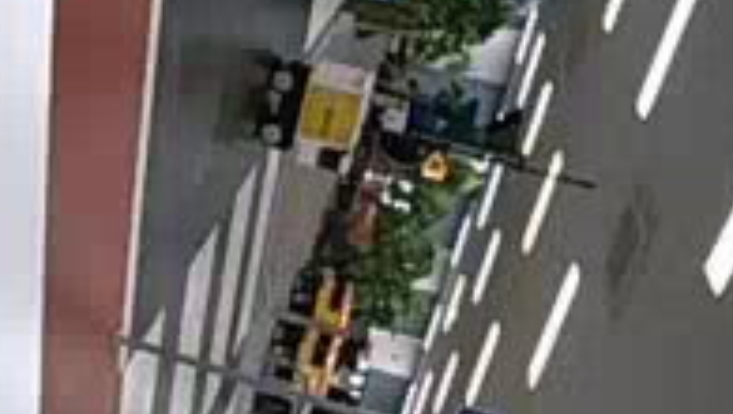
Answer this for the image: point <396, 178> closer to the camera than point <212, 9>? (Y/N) N
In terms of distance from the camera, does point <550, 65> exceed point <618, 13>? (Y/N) Y
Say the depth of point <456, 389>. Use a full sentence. The distance from the camera to point <456, 389> comes out to 10.82 metres.
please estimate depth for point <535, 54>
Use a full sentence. Along the camera's viewing axis, point <535, 54> is 12.48 metres out.
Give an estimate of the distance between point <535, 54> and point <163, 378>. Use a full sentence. The real-world distance between point <535, 54> and point <163, 378> is approximately 9.24 metres.
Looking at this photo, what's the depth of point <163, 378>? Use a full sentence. Seen from the camera, point <163, 378> lies at a depth of 4.65 metres.
